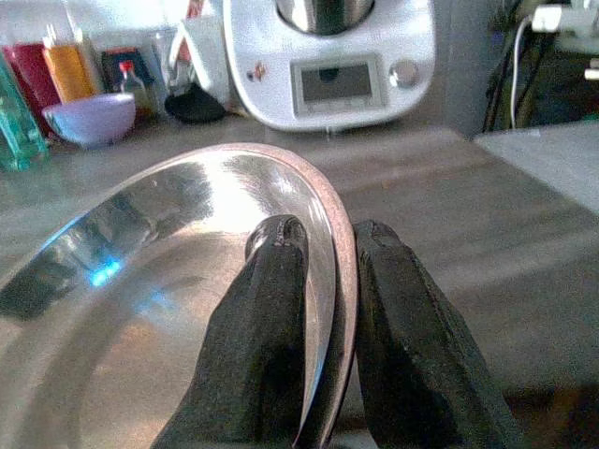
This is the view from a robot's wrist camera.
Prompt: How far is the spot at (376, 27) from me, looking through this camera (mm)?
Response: 487 mm

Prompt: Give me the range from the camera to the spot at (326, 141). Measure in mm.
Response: 458 mm

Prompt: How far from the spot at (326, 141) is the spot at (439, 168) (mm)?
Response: 154 mm

